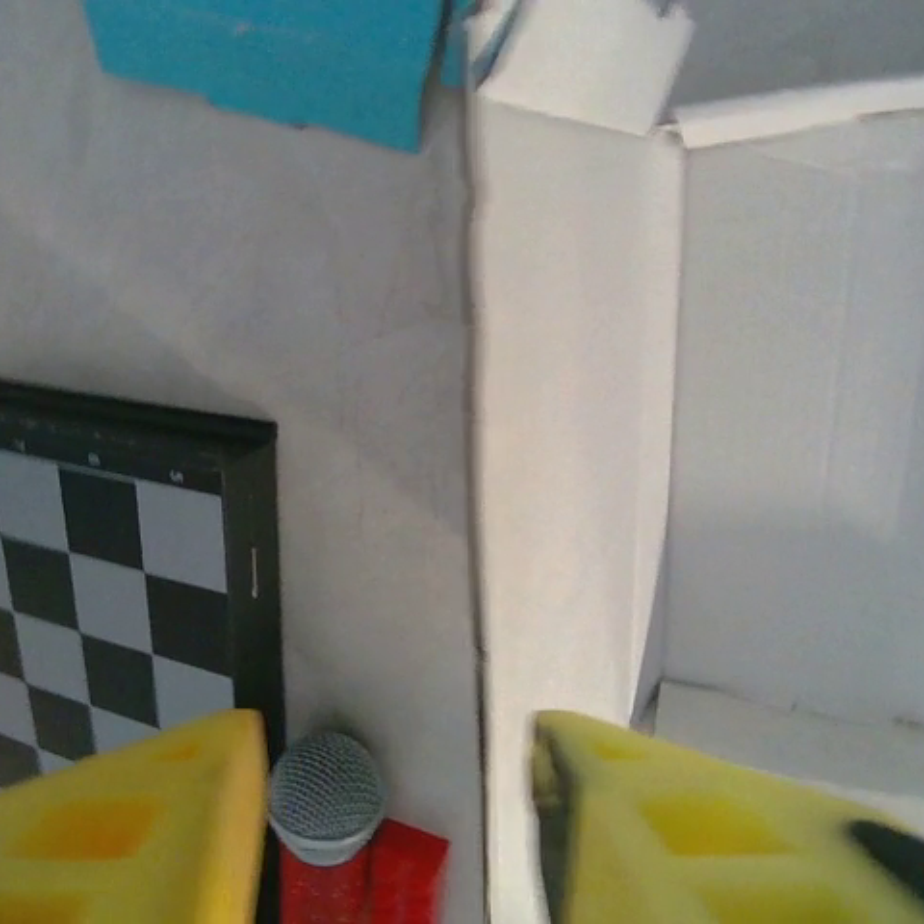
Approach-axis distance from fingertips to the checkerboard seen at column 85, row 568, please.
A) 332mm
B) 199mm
B)
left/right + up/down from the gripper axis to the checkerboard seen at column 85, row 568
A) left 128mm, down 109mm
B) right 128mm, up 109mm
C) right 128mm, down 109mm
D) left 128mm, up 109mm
A)
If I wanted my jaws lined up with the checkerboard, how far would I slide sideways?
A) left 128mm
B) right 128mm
A)
